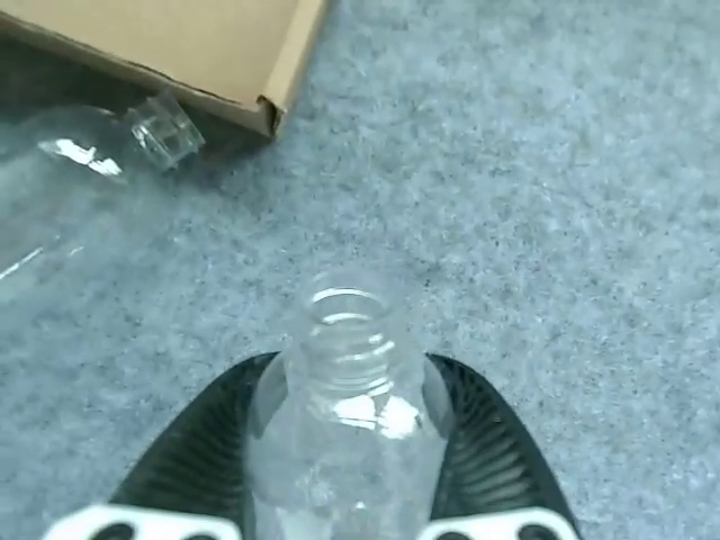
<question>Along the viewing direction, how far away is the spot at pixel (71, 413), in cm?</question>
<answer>It's roughly 16.1 centimeters from the lens.</answer>
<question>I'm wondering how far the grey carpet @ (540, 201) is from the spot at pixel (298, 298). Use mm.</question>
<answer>91 millimeters or so.</answer>
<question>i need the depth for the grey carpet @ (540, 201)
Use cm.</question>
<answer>18.0 centimeters from the camera.</answer>
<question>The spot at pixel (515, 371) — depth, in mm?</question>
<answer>Maybe 182 millimeters.</answer>
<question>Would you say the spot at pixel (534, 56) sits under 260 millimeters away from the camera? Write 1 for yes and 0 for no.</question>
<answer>1</answer>
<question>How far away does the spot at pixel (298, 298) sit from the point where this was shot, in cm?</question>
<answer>17.0 centimeters, roughly.</answer>
